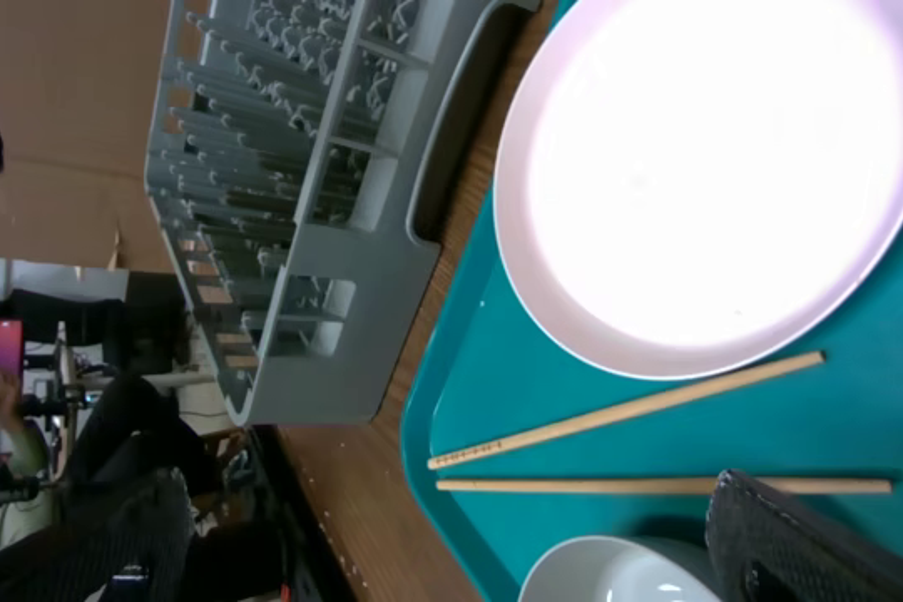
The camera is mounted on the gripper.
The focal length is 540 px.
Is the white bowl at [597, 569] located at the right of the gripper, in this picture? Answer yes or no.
yes
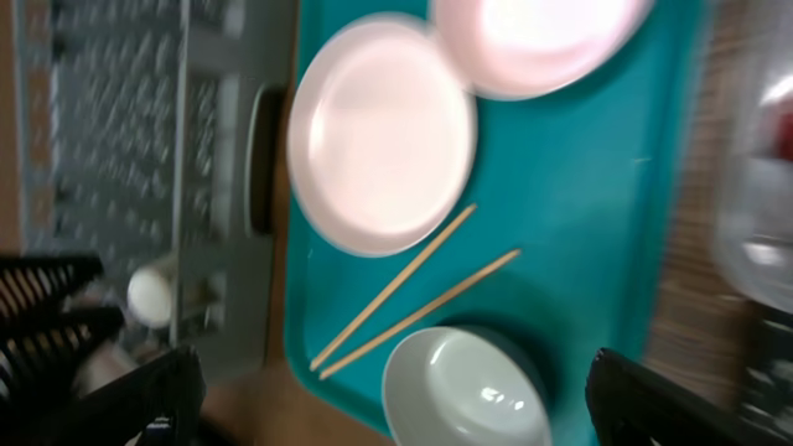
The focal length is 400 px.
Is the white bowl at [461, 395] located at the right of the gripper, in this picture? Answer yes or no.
yes
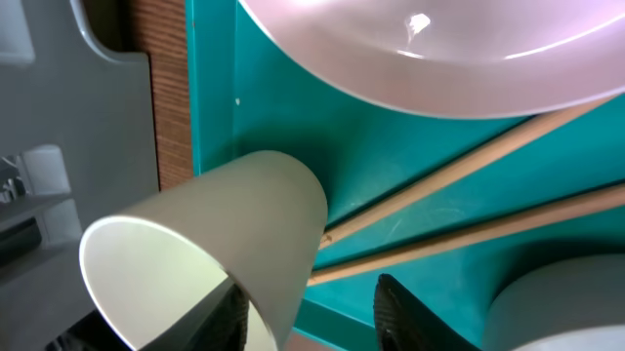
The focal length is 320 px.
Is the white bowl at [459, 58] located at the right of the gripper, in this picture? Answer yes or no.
yes
